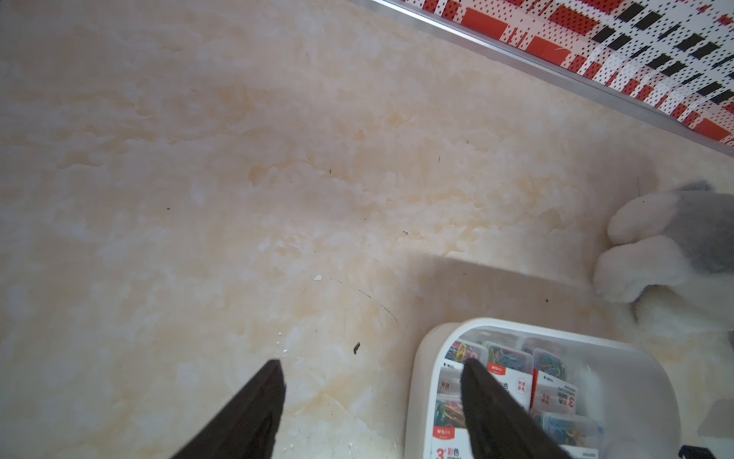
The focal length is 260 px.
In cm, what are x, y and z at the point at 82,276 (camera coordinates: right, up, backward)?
(-22.7, -3.6, -20.2)

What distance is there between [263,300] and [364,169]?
0.512 ft

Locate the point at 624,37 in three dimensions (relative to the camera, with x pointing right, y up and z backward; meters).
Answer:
(0.373, 0.261, -0.376)

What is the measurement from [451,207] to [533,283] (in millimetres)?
126

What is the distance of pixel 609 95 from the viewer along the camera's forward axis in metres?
0.411

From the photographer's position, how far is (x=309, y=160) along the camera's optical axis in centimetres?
26.5

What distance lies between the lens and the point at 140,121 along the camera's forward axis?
234 mm

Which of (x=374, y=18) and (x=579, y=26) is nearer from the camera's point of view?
(x=374, y=18)

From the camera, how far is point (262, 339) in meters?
0.223

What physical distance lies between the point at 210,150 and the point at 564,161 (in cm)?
42.8

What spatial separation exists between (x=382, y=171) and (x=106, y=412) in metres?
0.294

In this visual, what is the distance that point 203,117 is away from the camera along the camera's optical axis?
0.248 metres

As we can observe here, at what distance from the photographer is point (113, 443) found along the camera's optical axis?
18.7cm

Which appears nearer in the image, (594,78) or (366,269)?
(366,269)

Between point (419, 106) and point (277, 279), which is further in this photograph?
point (419, 106)

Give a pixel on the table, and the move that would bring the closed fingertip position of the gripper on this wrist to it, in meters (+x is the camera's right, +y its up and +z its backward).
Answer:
(237, 159), offset (-0.127, 0.111, -0.153)

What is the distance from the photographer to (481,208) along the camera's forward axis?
30.1cm

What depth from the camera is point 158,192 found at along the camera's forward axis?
0.743ft
